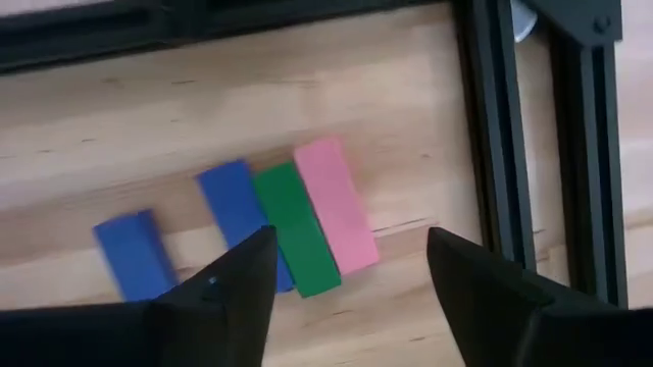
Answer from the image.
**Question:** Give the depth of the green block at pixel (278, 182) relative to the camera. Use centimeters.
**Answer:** 17.9 centimeters

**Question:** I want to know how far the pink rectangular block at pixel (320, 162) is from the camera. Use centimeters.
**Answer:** 18.5 centimeters

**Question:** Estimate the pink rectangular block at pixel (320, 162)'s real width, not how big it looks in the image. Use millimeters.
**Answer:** 25 millimeters

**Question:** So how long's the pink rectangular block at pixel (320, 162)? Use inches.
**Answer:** 3.0 inches

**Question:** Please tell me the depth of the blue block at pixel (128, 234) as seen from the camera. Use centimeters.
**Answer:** 17.4 centimeters

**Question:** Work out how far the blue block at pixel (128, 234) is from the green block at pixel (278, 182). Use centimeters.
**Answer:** 8.4 centimeters

